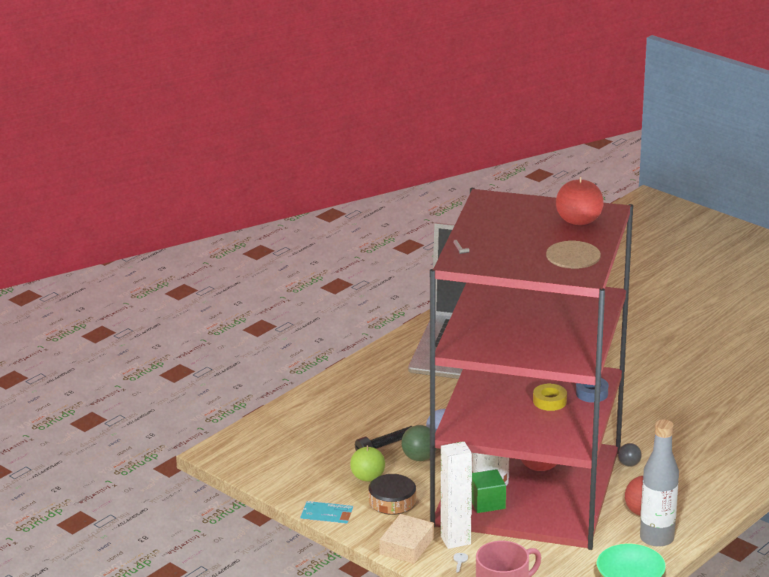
Input: The box at column 406, row 539 to the bolt at column 380, row 439, how far? Report lengths in m.
Output: 0.32 m or so.
Input: Could you estimate how far the coaster at column 573, row 255 is from the camera? Report lengths in m.
Output: Roughly 3.47 m from the viewpoint.
Input: Is the cube at column 488, row 491 less than 2 m from the camera? Return a boolean.
Output: false
